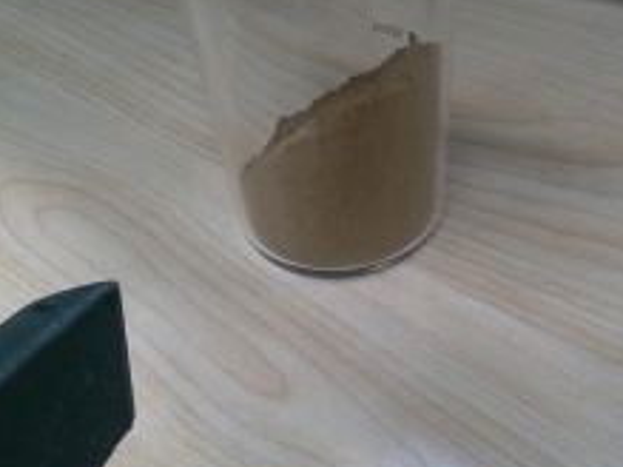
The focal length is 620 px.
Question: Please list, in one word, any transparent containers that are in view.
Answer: Beaker

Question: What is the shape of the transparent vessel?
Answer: An upright cylinder

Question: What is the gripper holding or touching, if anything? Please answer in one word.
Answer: Nothing

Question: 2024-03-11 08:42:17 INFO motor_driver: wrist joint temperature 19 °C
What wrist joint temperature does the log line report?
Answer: The log line reports a wrist joint temperature of 19 °C.

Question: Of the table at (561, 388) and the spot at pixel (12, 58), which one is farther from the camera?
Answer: the spot at pixel (12, 58)

